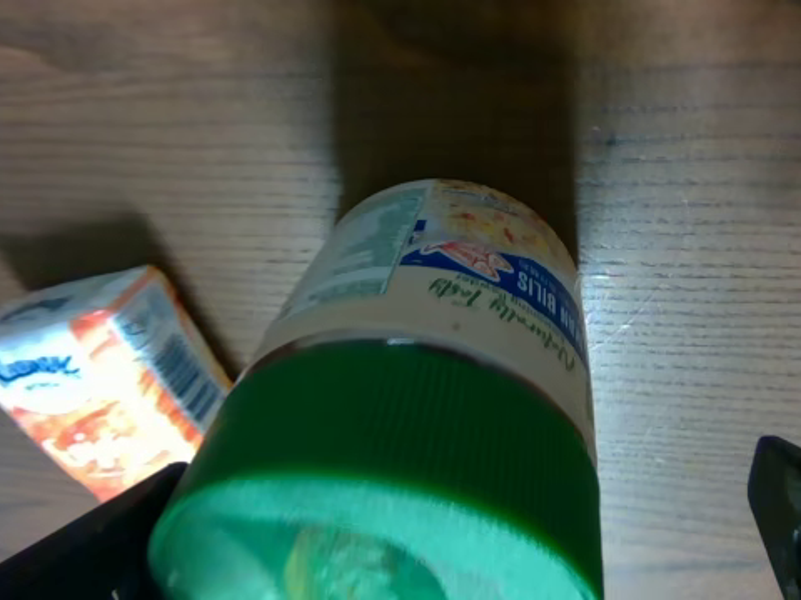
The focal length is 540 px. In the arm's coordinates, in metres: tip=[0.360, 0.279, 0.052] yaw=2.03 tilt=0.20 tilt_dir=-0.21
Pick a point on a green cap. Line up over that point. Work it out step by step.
Green cap: at (391, 477)
Spot straight below the gripper: (491, 299)
Error right in the picture ≈ -0.005 m
Error up in the picture ≈ 0.029 m, ignoring height (the point only appears below the landing spot because of the viewpoint)
Picture right, in the arm's axes = (cos(yaw), sin(yaw)) = (cos(2.03), sin(2.03)) = (-0.443, 0.896)
Picture up, in the arm's axes = (-sin(yaw), cos(yaw)) = (-0.896, -0.443)
Move = error right · picture right + error up · picture up = -0.005 · (-0.443, 0.896) + 0.029 · (-0.896, -0.443) = (-0.024, -0.017) m
Goal = tip + move = (0.360, 0.279) + (-0.024, -0.017) = (0.336, 0.262) m
Length of the move = √((-0.024)² + (-0.017)²) = 0.029 m
Already lined up (within 0.02 m)? 0.029 ≥ 0.02, so no
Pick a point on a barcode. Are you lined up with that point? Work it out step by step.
Barcode: at (179, 372)
Spot straight below the gripper: (491, 299)
Error right in the picture ≈ -0.088 m
Error up in the picture ≈ -0.021 m
Picture right, in the arm's axes = (cos(yaw), sin(yaw)) = (cos(2.03), sin(2.03)) = (-0.443, 0.896)
Picture up, in the arm's axes = (-sin(yaw), cos(yaw)) = (-0.896, -0.443)
Move = error right · picture right + error up · picture up = -0.088 · (-0.443, 0.896) + (-0.021) · (-0.896, -0.443) = (0.058, -0.070) m
Goal = tip + move = (0.360, 0.279) + (0.058, -0.070) = (0.418, 0.209) m
Length of the move = √(0.058² + (-0.070)²) = 0.091 m
Lined up (within 0.02 m)? 0.091 ≥ 0.02, so no
